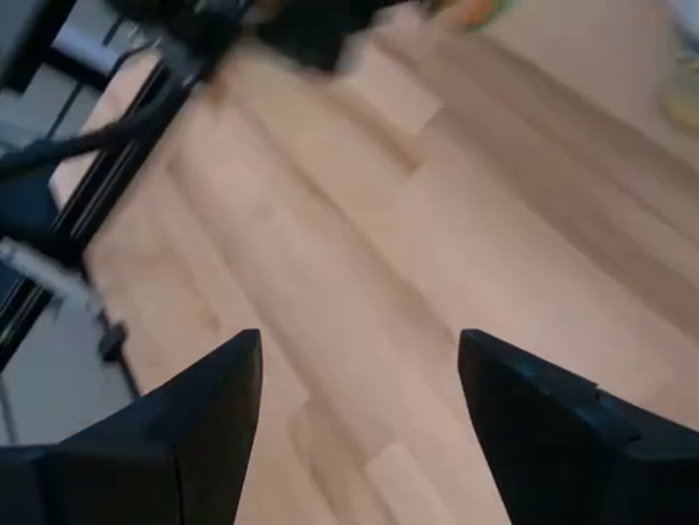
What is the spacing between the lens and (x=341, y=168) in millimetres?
473

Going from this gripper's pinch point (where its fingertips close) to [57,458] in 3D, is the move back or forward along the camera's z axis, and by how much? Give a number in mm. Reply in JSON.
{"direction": "back", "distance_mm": 75}

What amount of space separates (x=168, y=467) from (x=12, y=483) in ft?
0.071

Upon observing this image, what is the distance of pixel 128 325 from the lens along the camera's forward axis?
60.2cm

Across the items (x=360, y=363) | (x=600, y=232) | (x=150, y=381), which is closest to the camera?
(x=600, y=232)

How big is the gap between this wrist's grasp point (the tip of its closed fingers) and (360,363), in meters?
0.325

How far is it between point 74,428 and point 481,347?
2.259 metres

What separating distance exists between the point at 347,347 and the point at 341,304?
4.1 centimetres

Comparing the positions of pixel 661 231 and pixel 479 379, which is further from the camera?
pixel 661 231

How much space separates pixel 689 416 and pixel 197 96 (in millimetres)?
595

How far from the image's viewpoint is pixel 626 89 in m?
0.315

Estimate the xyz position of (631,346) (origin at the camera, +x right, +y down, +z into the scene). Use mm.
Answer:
(189, 56, 329)

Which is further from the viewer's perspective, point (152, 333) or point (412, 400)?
point (152, 333)

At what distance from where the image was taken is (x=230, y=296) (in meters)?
0.519

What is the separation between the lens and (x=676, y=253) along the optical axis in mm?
325

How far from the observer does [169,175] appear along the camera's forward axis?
0.608 metres

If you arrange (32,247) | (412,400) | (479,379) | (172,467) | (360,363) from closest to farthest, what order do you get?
(172,467) → (479,379) → (412,400) → (360,363) → (32,247)

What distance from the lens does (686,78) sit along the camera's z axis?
24.1 cm

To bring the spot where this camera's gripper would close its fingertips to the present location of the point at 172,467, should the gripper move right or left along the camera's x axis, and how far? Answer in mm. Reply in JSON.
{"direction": "left", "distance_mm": 26}

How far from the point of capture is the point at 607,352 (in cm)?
33.5

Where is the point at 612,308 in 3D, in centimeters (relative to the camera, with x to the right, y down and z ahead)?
(18.1, 3.2, 33.8)

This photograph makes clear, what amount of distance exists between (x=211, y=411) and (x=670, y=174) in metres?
0.366

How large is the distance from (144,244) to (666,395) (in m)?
0.569

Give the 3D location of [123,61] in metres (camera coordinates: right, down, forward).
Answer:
(-0.347, -0.306, 0.709)

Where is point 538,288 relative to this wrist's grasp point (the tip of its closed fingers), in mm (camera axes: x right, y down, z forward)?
(136, 0, 255)

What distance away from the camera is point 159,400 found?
0.069 metres

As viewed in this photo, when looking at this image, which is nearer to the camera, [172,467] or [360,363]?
[172,467]
